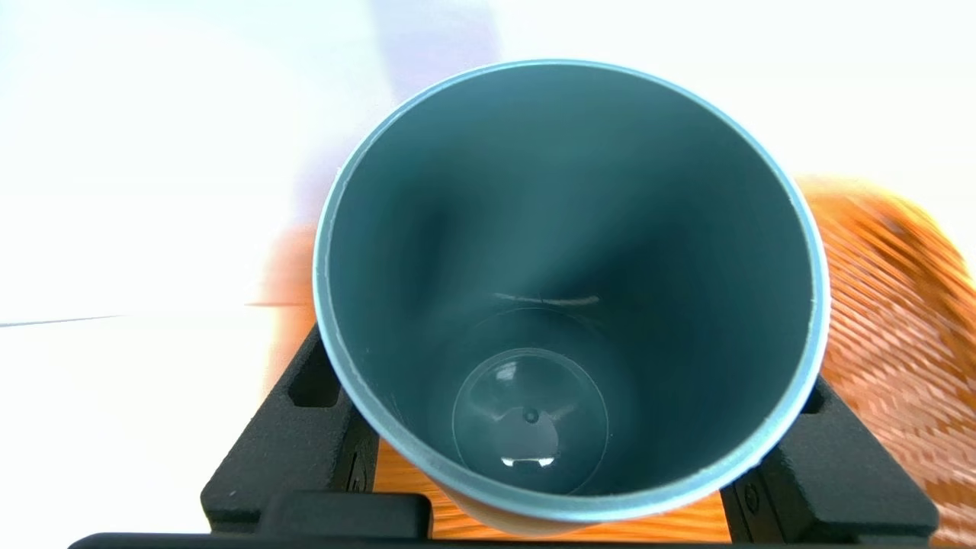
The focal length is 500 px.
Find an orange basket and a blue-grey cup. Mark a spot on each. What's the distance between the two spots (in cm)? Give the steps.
Orange basket: at (900, 305), depth ≈ 26.4 cm
Blue-grey cup: at (572, 268), depth ≈ 14.3 cm
Gap across the image ≈ 19.8 cm
Depth gap = 26.4 - 14.3 = 12.1 cm
Distance = √(gap across the image² + depth gap²) = √(19.8² + 12.1²) = 23.2 cm
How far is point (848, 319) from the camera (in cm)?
26.6
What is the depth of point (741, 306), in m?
0.09
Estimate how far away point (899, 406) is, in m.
0.25
